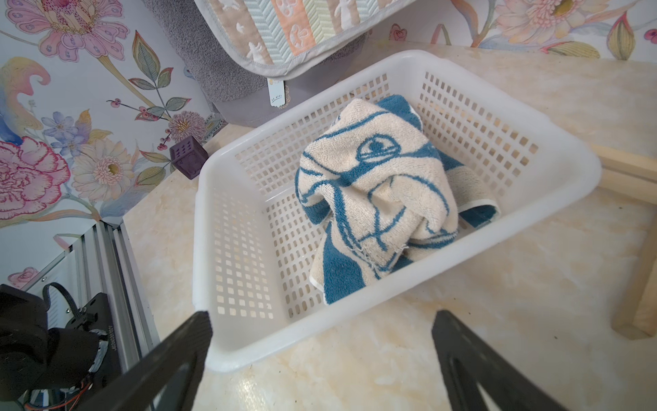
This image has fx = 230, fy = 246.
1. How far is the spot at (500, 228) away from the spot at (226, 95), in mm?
about 519 millimeters
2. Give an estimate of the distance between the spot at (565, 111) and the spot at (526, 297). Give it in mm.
about 254 millimeters
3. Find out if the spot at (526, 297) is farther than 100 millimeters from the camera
yep
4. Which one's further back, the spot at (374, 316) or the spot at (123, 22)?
the spot at (123, 22)
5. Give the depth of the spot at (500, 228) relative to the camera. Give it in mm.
about 166 millimeters
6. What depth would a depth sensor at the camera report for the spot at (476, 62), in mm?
about 415 millimeters
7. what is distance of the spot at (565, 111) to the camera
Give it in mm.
about 310 millimeters
